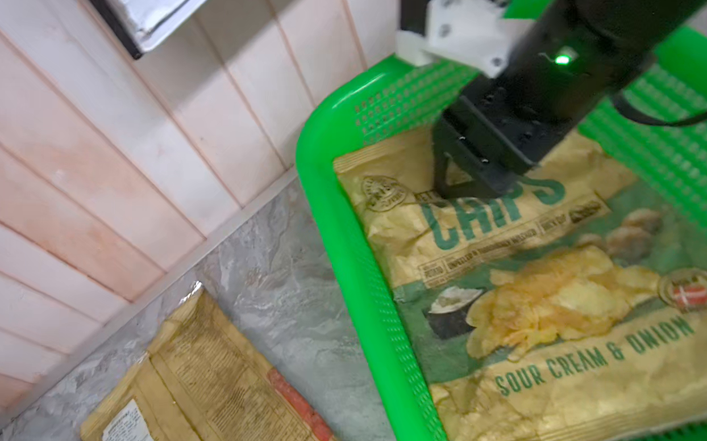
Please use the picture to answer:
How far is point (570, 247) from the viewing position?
0.991 ft

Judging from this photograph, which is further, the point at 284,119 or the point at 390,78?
the point at 284,119

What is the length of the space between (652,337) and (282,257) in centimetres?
30.1

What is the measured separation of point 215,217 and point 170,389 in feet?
0.682

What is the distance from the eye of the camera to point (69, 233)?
0.378m

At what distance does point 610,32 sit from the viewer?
0.689ft

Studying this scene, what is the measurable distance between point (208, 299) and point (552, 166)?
1.107ft

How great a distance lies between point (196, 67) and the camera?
14.95 inches

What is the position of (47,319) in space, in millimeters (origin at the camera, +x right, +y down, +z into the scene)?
(-380, 113, 407)

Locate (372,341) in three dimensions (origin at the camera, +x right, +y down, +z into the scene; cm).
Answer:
(1.1, 7.4, 24.2)

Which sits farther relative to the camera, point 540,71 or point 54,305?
point 54,305

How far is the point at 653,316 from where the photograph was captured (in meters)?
0.259

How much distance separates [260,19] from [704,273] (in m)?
0.392

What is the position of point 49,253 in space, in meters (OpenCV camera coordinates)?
(-0.339, 0.032, 0.374)

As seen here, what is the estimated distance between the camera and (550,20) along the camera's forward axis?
0.231m

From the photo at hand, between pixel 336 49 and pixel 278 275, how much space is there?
0.246m

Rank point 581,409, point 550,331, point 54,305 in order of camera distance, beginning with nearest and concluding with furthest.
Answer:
point 581,409, point 550,331, point 54,305

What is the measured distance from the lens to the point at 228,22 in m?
0.379

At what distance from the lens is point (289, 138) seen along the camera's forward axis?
48.0 cm

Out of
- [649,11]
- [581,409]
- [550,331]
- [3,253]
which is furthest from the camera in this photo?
[3,253]

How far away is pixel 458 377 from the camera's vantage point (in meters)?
0.261

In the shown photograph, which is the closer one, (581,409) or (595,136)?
(581,409)

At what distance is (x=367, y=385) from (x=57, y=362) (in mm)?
433
